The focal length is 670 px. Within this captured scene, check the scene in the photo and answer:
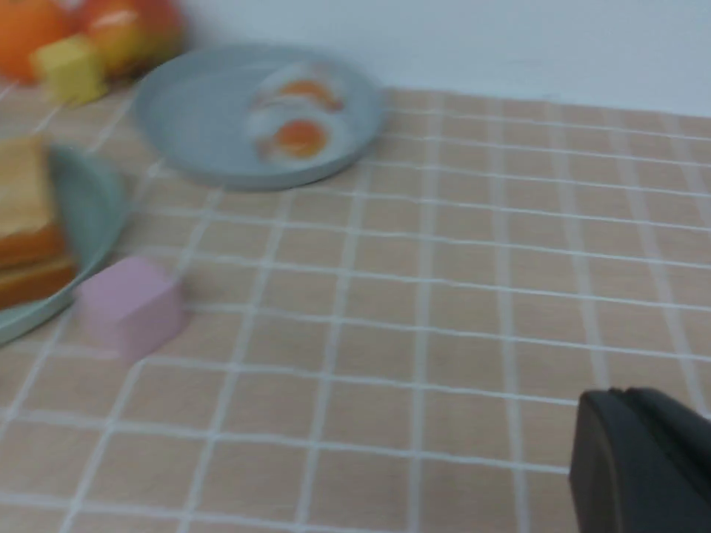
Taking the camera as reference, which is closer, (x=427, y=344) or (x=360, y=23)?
(x=427, y=344)

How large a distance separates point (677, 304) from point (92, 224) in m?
0.35

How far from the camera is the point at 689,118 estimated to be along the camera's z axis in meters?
0.56

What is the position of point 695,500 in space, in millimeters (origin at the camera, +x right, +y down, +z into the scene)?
(42, 29, 83)

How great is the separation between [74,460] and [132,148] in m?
0.25

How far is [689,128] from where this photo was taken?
55.3 centimetres

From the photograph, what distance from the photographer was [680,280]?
0.41 meters

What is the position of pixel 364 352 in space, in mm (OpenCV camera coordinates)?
(5, 46, 357)

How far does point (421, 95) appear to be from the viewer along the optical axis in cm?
56.9

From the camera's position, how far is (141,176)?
46.1 centimetres

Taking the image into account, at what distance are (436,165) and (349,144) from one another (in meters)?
0.07

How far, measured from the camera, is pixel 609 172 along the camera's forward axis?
19.64 inches

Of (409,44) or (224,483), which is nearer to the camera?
(224,483)

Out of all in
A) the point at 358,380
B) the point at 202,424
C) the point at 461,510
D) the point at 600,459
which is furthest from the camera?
the point at 358,380

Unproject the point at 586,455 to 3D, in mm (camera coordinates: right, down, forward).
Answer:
(34, 28, 99)

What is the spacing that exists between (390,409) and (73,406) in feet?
0.50

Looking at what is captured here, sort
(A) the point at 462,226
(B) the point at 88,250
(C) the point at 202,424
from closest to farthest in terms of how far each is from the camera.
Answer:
(C) the point at 202,424
(B) the point at 88,250
(A) the point at 462,226

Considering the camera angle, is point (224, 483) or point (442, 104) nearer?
point (224, 483)

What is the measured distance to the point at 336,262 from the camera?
40.9cm

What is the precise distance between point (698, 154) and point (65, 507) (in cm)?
49.3

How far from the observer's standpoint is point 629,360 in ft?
1.19

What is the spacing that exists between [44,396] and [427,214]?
10.00 inches

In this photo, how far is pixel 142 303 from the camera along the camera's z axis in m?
0.33
